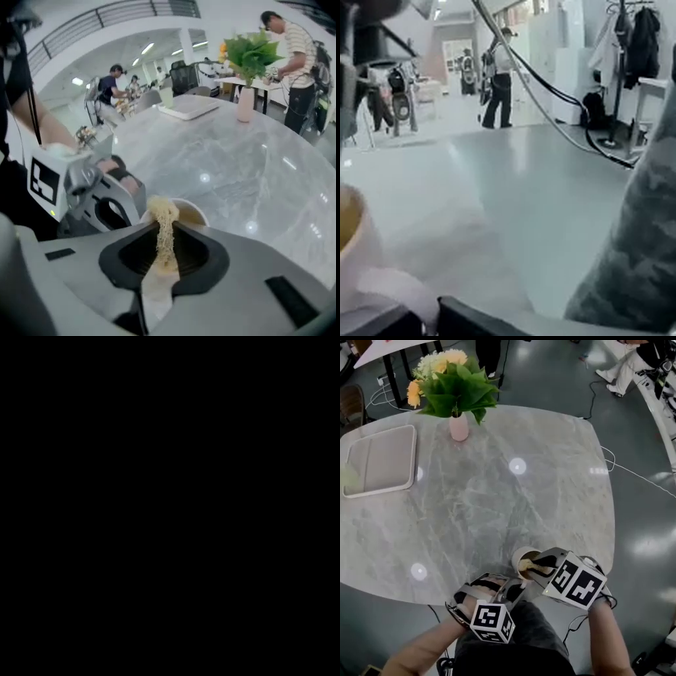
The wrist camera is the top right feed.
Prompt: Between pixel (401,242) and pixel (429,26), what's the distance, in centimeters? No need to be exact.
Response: 18 centimeters

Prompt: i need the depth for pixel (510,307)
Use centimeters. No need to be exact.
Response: 14 centimeters

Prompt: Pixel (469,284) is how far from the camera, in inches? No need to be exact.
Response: 6 inches

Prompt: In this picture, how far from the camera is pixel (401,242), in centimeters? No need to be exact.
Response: 18 centimeters

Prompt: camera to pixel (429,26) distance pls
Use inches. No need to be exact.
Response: 5 inches

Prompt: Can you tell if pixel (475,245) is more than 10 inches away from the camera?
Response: no

